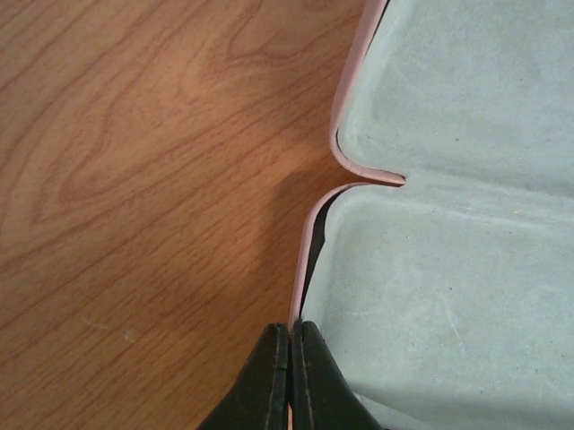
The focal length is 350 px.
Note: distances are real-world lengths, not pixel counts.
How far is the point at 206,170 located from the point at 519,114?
0.100m

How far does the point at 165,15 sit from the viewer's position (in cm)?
10.9

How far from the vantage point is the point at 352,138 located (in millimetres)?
106

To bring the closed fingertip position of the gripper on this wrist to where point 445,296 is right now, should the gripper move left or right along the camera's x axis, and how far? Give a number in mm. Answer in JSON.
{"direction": "right", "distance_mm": 49}

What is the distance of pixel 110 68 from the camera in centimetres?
10.6

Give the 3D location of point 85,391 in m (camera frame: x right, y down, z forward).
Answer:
(-0.055, 0.049, 0.096)

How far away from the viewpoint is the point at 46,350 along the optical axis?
9.6 centimetres

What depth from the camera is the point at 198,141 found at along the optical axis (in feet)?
0.350

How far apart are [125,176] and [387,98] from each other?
8.3 centimetres

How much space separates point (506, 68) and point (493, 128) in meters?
0.019

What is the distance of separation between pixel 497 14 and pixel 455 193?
0.187 feet

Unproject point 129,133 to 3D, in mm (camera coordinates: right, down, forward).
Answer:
(-46, -25, 104)

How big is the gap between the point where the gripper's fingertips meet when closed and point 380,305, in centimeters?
3.1

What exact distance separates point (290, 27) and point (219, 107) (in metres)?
0.036

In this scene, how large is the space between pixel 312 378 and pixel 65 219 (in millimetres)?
82

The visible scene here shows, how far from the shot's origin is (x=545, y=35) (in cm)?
10.9

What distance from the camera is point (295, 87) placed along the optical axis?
112 millimetres

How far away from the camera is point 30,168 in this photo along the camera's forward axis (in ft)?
0.328

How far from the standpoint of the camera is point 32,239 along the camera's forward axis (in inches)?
3.86

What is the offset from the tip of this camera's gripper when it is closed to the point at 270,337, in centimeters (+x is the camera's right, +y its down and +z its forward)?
(-0.5, -0.7, -1.4)

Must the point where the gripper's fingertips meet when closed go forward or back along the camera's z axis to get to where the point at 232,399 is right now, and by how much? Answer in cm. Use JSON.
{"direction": "back", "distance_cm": 3.8}

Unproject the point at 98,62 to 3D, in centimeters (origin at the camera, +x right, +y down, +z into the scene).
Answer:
(-5.6, -4.7, 10.5)
